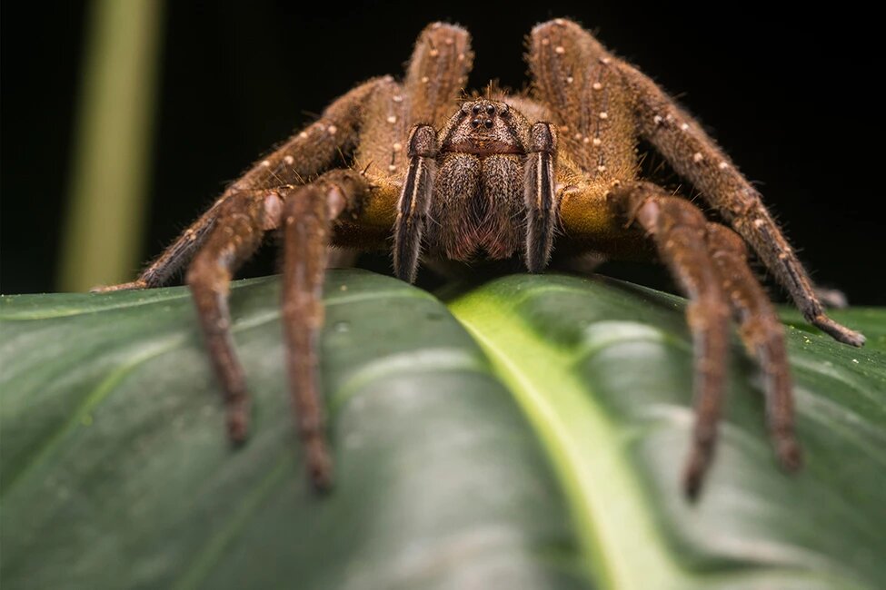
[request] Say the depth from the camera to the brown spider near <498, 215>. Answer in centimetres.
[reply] Around 15.2 cm.
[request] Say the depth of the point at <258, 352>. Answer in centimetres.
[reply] Around 12.0 cm.
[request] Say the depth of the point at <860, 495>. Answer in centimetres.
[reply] Around 11.0 cm.
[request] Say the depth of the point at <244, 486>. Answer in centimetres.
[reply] Around 10.8 cm.
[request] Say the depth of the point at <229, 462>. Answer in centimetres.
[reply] Around 11.0 cm.
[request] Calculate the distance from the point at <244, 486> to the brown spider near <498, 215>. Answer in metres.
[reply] About 0.054 m, straight-line.
